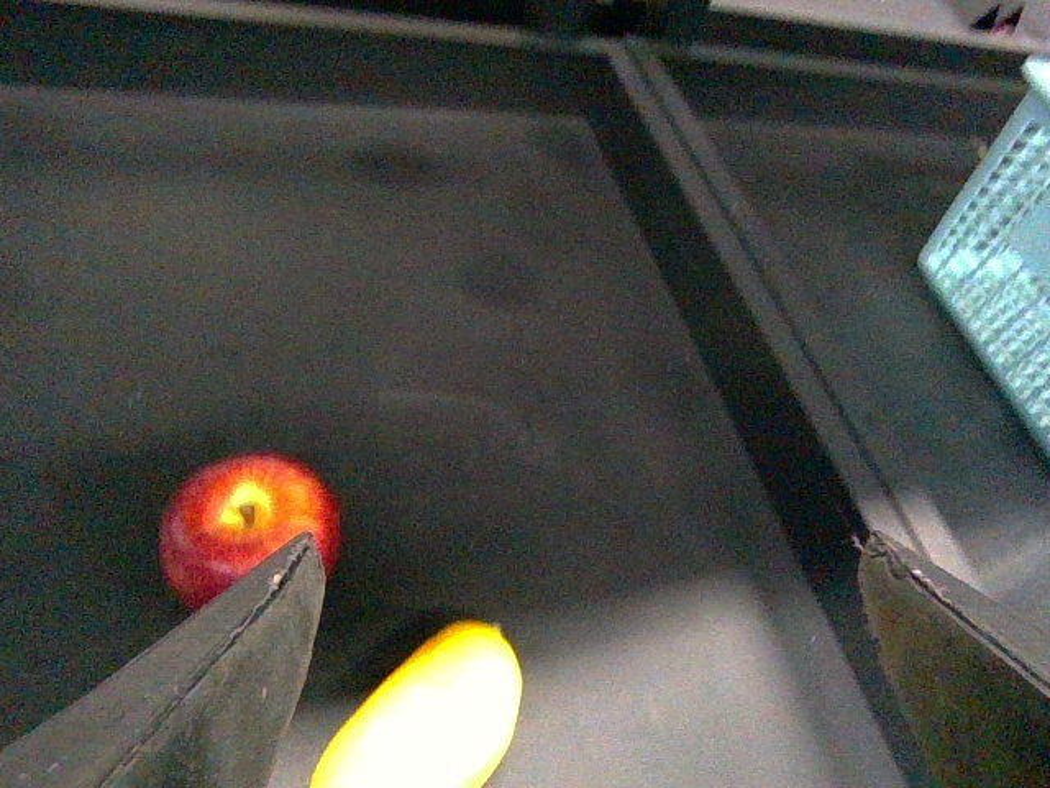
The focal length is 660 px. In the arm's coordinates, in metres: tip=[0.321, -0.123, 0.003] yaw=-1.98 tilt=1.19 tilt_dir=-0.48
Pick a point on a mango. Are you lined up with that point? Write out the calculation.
Mango: at (424, 714)
Where the gripper would land if lowered vertically: (443, 766)
Error right in the picture ≈ -0.010 m
Error up in the picture ≈ 0.018 m
Picture right, in the arm's axes = (cos(yaw), sin(yaw)) = (cos(-1.98), sin(-1.98)) = (-0.398, -0.917)
Picture up, in the arm's axes = (-sin(yaw), cos(yaw)) = (0.917, -0.398)
Move = error right × picture right + error up × picture up = -0.010 × (-0.398, -0.917) + 0.018 × (0.917, -0.398) = (0.020, 0.002) m
Goal = tip + move = (0.321, -0.123) + (0.020, 0.002) = (0.341, -0.121) m
Length of the move = √(0.020² + 0.002²) = 0.02010 m
Lined up (within 0.02 m)? 0.02010 ≥ 0.02, so no
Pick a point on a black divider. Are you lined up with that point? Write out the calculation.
Black divider: at (737, 363)
Where the gripper would land if lowered vertically: (443, 766)
Error right in the picture ≈ 0.186 m
Error up in the picture ≈ 0.260 m
Picture right, in the arm's axes = (cos(yaw), sin(yaw)) = (cos(-1.98), sin(-1.98)) = (-0.398, -0.917)
Picture up, in the arm's axes = (-sin(yaw), cos(yaw)) = (0.917, -0.398)
Move = error right × picture right + error up × picture up = 0.186 × (-0.398, -0.917) + 0.260 × (0.917, -0.398) = (0.164, -0.274) m
Goal = tip + move = (0.321, -0.123) + (0.164, -0.274) = (0.485, -0.397) m
Length of the move = √(0.164² + (-0.274)²) = 0.319 m
Lined up (within 0.02 m)? 0.319 ≥ 0.02, so no
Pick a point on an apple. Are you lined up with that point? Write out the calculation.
Apple: at (248, 522)
Where the gripper would land if lowered vertically: (443, 766)
Error right in the picture ≈ -0.093 m
Error up in the picture ≈ 0.085 m
Picture right, in the arm's axes = (cos(yaw), sin(yaw)) = (cos(-1.98), sin(-1.98)) = (-0.398, -0.917)
Picture up, in the arm's axes = (-sin(yaw), cos(yaw)) = (0.917, -0.398)
Move = error right × picture right + error up × picture up = -0.093 × (-0.398, -0.917) + 0.085 × (0.917, -0.398) = (0.115, 0.051) m
Goal = tip + move = (0.321, -0.123) + (0.115, 0.051) = (0.436, -0.072) m
Length of the move = √(0.115² + 0.051²) = 0.126 m
Lined up (within 0.02 m)? 0.126 ≥ 0.02, so no
